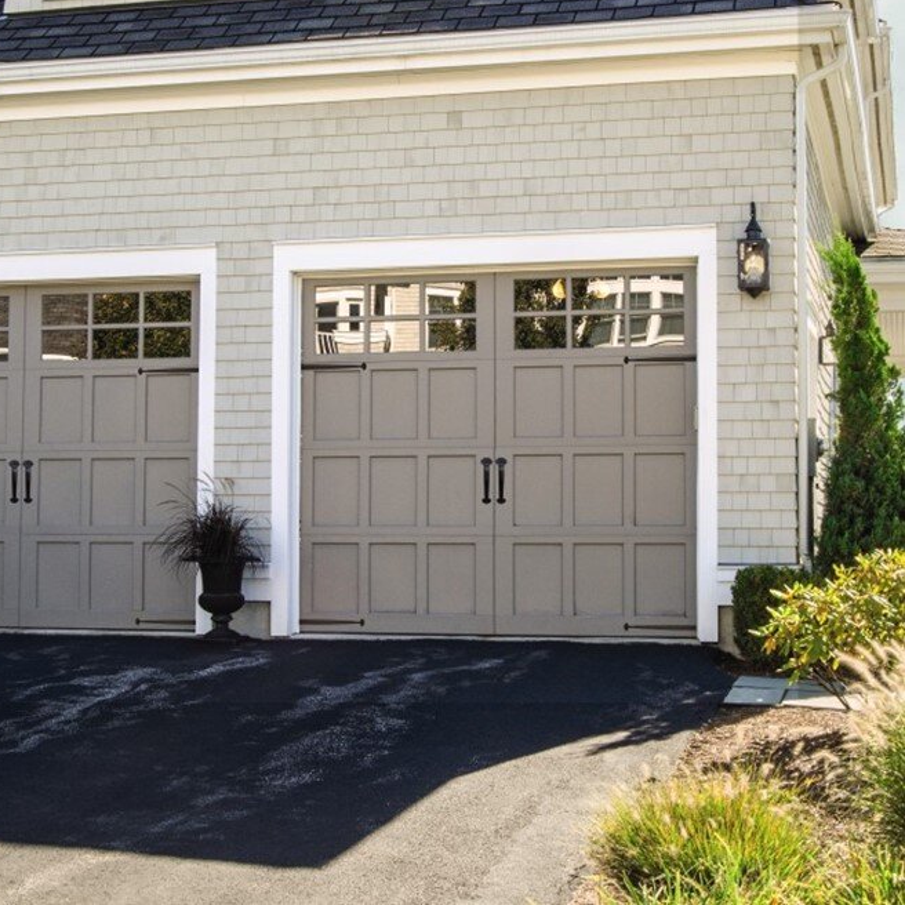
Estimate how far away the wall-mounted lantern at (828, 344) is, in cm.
1203.1
